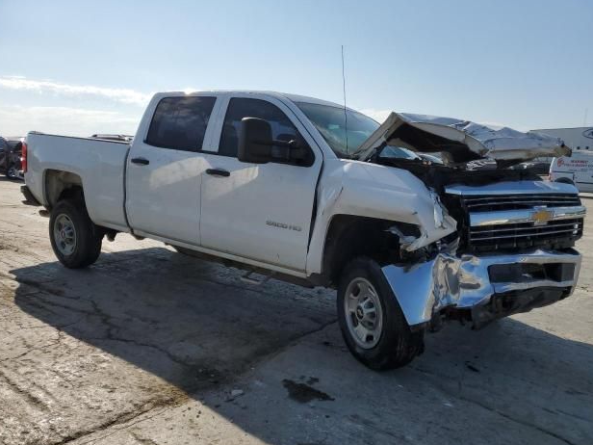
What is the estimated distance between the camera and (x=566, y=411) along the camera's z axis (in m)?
3.42

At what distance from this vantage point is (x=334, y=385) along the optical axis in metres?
3.65

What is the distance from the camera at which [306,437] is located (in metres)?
2.99

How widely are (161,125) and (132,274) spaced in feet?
6.21

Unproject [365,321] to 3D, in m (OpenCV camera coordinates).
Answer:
(0.51, 0.72, 3.97)

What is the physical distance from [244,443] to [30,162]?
538cm

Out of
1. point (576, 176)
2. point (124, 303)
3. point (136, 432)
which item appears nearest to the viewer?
point (136, 432)

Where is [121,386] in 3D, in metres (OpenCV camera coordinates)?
(-1.14, 1.07, 3.52)

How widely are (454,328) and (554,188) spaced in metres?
1.57

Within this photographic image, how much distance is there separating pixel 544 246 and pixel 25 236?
7643 millimetres

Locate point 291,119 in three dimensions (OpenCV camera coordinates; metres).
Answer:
(-0.04, -0.86, 4.54)

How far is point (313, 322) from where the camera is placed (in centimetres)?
500

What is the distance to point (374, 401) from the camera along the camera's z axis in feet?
11.3

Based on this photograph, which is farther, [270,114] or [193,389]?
[270,114]

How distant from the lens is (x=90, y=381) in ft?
11.7

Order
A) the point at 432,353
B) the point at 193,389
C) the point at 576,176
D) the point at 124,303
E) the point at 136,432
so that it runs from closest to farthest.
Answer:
the point at 136,432, the point at 193,389, the point at 432,353, the point at 124,303, the point at 576,176

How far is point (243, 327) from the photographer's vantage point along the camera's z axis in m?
4.80

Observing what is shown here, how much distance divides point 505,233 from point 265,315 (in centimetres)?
237

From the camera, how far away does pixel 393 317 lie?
143 inches

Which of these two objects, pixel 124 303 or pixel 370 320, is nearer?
pixel 370 320

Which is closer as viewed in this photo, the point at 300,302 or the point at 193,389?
the point at 193,389

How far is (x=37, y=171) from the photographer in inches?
267

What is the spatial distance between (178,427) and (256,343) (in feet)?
4.60
